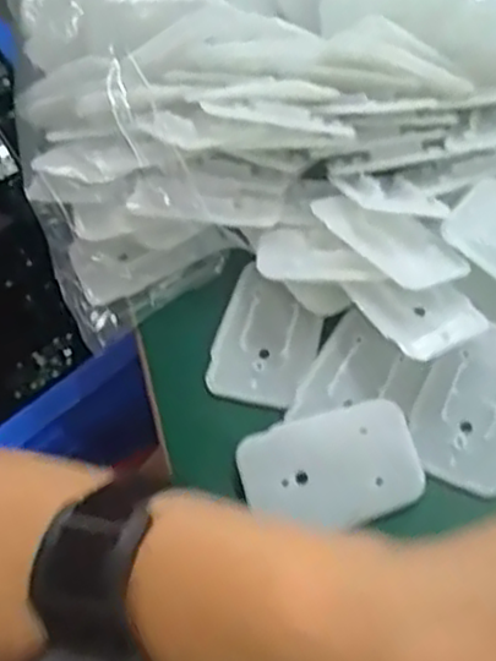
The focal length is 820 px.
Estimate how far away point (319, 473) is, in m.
0.324
